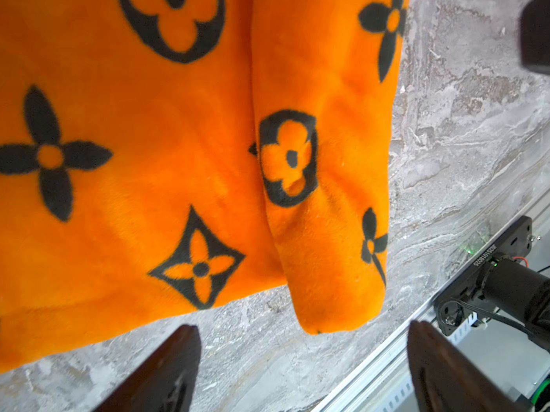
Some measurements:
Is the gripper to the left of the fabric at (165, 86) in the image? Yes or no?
No.
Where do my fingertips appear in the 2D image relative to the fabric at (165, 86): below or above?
Below.
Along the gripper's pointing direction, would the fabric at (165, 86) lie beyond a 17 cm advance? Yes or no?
No.
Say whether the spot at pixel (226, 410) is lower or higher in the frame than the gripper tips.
Lower.
